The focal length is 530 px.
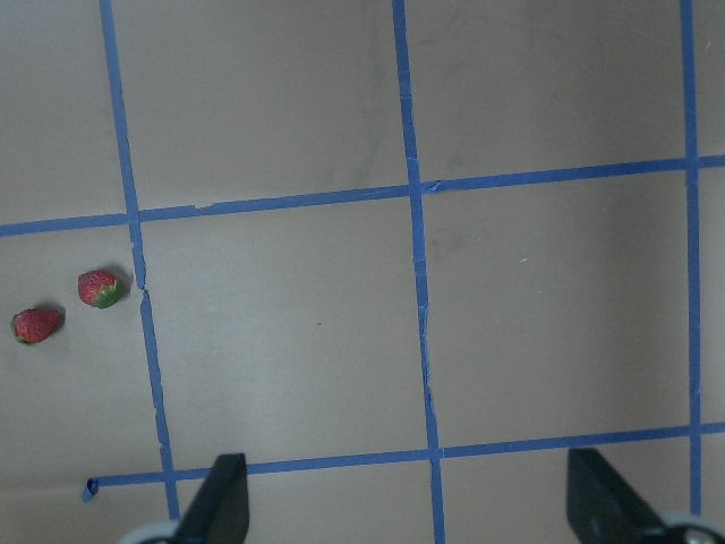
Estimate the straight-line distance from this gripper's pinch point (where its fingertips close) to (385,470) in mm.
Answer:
350

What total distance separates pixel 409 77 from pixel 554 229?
178mm

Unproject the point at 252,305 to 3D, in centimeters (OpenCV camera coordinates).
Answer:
(-9.9, 2.8, 46.4)

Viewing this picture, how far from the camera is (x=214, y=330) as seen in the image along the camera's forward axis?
0.467 meters

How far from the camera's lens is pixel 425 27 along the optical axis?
429mm

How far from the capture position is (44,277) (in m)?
0.460

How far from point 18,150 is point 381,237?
0.316 meters

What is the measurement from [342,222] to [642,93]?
0.893 feet

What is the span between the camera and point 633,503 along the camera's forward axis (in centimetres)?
11.5

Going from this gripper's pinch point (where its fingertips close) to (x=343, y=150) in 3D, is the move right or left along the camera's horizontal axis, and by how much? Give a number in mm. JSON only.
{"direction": "left", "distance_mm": 29}

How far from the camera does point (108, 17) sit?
0.427 metres

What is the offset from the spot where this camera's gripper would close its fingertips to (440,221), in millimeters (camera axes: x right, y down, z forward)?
(53, -102, 292)

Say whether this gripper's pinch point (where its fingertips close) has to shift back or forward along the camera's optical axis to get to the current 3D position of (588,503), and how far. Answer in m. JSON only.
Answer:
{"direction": "back", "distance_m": 0.029}

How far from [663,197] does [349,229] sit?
0.270m

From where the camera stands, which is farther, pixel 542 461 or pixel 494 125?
pixel 542 461

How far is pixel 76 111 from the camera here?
1.437 ft

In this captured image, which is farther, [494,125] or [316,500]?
[316,500]

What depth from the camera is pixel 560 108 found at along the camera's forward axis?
0.438 metres

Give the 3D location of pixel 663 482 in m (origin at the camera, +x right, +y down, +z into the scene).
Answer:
(0.279, 0.195, 0.489)

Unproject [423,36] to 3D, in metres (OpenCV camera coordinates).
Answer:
(0.048, -0.193, 0.430)

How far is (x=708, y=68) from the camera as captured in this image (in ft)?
1.421

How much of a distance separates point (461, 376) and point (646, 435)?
0.180 m

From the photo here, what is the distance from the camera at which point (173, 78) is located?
0.434 m

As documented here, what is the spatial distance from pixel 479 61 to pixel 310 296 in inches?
9.54
